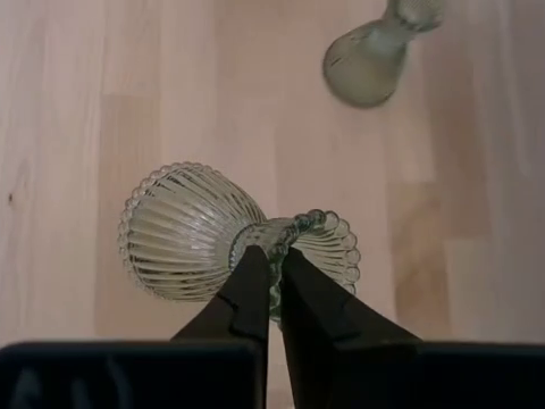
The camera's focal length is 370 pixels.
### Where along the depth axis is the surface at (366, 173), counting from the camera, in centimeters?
31.9 cm

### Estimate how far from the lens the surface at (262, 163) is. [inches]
11.9 in

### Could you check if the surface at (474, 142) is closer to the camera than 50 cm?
Yes

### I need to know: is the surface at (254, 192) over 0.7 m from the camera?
No

